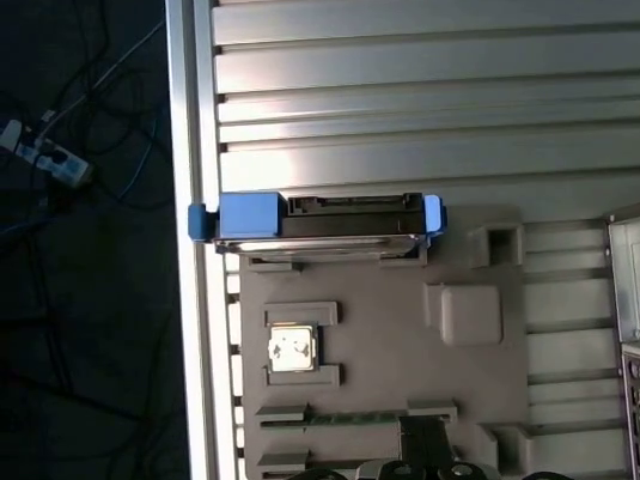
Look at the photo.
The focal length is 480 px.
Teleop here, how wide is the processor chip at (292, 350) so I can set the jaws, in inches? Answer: 1.4
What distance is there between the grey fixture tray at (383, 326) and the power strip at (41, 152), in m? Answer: 1.183
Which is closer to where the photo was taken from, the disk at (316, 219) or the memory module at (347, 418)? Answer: disk
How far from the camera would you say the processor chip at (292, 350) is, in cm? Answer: 34.8
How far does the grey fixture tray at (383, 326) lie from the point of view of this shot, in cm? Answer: 36.2
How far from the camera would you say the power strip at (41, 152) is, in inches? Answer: 44.9
